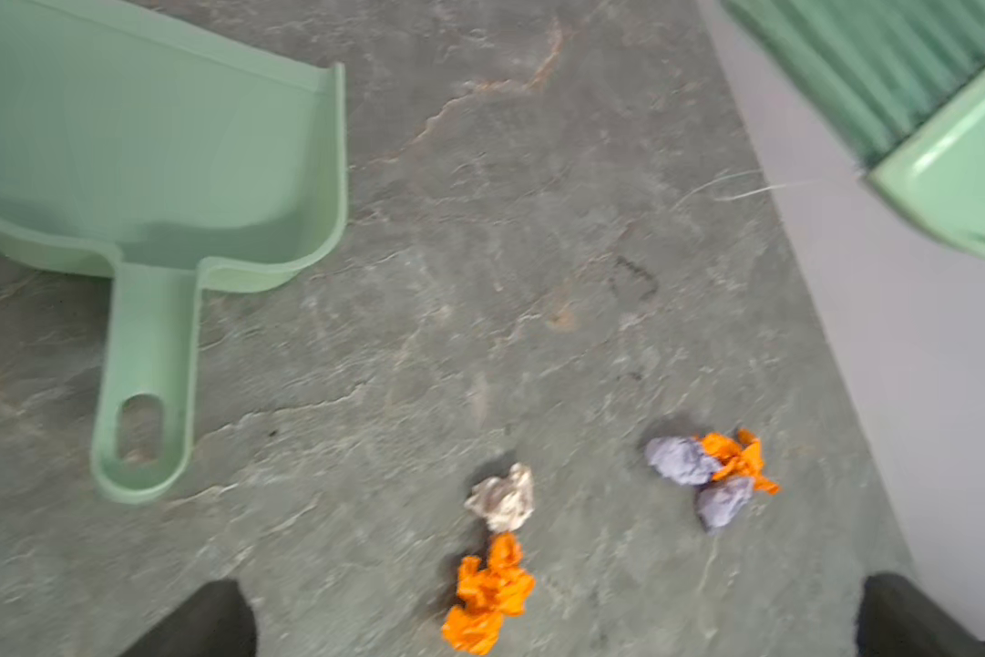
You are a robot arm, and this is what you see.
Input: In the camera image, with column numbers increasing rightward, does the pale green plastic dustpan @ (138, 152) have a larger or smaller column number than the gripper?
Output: Smaller.
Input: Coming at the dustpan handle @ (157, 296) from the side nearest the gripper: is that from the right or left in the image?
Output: Right.
